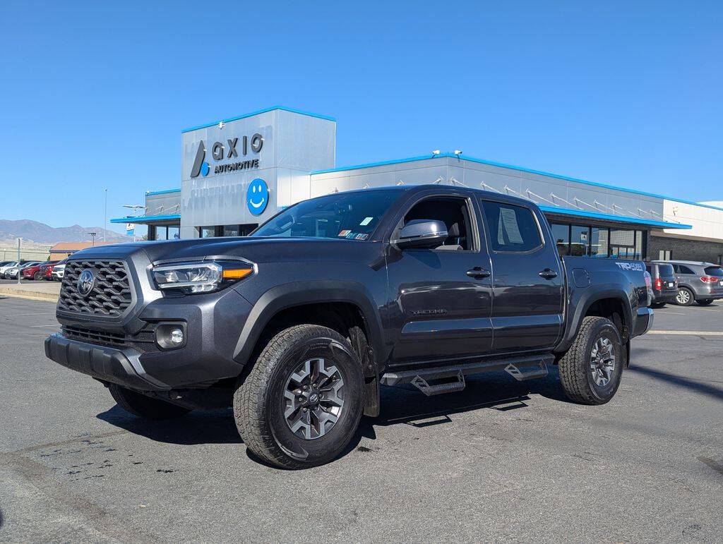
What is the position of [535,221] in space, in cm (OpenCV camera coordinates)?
(169, -49, 665)

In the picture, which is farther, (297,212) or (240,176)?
(240,176)

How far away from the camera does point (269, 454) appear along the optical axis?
4215 millimetres

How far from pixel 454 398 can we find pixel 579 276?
174cm

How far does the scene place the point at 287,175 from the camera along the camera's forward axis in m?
28.8

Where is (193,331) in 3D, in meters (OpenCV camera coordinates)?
(-0.99, 0.35, 4.04)

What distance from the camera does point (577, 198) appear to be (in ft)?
99.2

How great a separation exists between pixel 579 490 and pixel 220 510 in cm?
213

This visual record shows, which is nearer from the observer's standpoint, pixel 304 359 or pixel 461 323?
pixel 304 359

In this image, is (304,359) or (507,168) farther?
(507,168)

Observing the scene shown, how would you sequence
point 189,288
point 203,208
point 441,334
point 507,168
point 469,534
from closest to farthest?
point 469,534 → point 189,288 → point 441,334 → point 507,168 → point 203,208

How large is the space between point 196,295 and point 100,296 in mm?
798

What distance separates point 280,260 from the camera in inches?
174

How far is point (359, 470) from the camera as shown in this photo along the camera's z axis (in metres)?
4.45

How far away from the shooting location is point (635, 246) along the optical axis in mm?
36344

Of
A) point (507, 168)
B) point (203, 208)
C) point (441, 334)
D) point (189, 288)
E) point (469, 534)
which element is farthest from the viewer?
point (203, 208)

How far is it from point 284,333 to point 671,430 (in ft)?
11.5

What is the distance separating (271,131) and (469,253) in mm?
24084

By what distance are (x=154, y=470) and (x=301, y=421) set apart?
0.99 metres

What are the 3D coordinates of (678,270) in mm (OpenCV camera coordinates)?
(11827, -53, 25516)

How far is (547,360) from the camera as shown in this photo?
637cm

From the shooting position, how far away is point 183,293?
4.19 meters

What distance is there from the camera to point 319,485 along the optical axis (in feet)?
13.6
